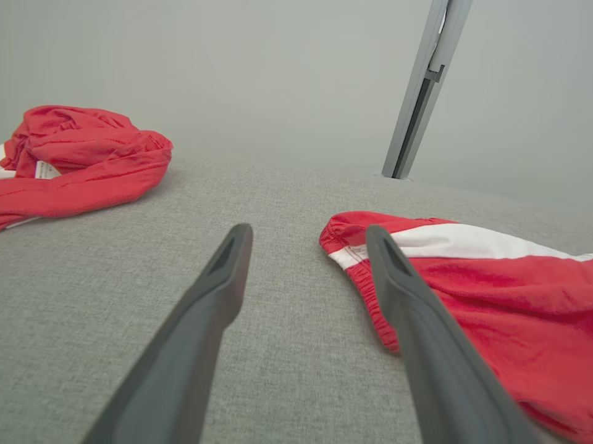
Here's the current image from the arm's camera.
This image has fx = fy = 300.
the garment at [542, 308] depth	19.0cm.
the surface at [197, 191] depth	32.8cm.
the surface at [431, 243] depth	20.9cm.
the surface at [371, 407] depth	16.6cm.
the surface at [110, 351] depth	18.0cm.
